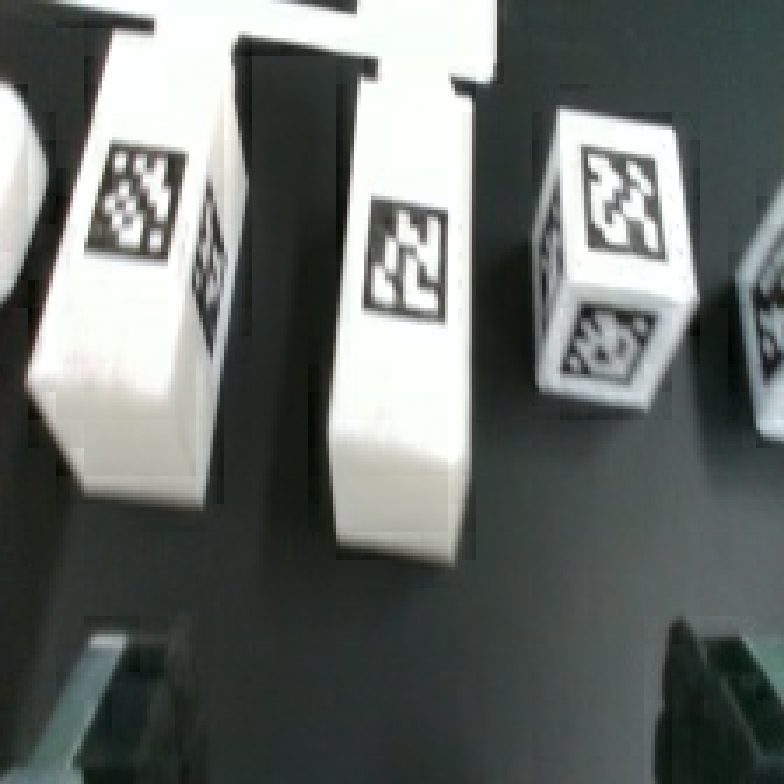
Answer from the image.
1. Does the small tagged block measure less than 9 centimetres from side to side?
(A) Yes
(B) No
A
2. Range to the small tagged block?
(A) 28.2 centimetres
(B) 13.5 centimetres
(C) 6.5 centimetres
B
